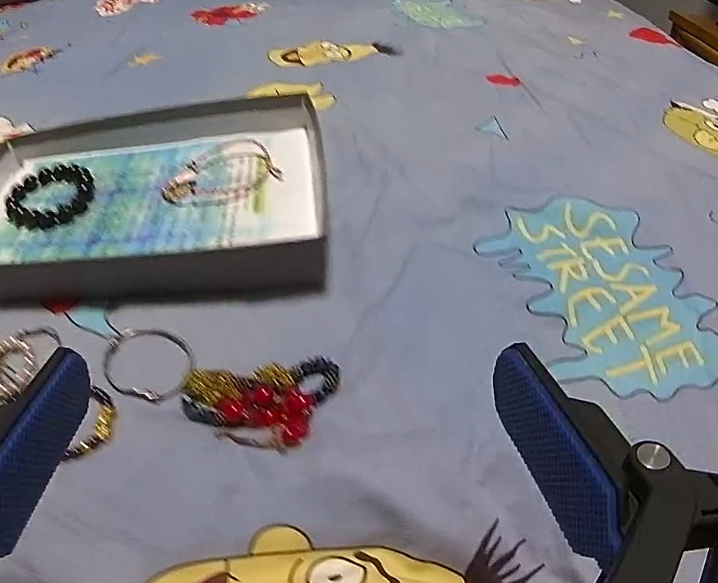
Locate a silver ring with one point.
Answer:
(149, 375)

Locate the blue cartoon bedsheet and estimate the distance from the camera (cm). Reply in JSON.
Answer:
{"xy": [455, 208], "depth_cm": 33.4}

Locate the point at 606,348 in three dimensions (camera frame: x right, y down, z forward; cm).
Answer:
(13.4, 3.4, 24.9)

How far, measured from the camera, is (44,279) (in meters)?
0.257

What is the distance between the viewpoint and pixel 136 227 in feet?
1.071

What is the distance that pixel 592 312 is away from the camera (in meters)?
0.266

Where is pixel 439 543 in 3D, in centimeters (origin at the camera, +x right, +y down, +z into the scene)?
(3.5, 10.2, 18.4)

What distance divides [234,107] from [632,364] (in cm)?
34.9

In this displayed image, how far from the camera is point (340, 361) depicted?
0.817ft

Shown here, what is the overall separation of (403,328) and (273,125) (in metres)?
0.231

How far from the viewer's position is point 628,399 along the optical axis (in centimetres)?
22.7

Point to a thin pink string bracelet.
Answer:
[224,176]

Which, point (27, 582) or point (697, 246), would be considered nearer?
point (27, 582)

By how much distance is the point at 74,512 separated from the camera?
18.0cm

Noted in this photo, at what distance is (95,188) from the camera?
0.360 meters

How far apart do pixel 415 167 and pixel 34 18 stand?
919 mm

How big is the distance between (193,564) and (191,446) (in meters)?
0.056

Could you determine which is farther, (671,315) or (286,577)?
(671,315)

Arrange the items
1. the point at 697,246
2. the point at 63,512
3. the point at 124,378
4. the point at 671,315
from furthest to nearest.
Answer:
the point at 697,246 > the point at 671,315 > the point at 124,378 > the point at 63,512

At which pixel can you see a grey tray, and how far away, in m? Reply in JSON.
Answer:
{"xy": [129, 272], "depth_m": 0.260}

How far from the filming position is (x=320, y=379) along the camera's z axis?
241 mm

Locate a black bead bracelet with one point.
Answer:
[50, 192]
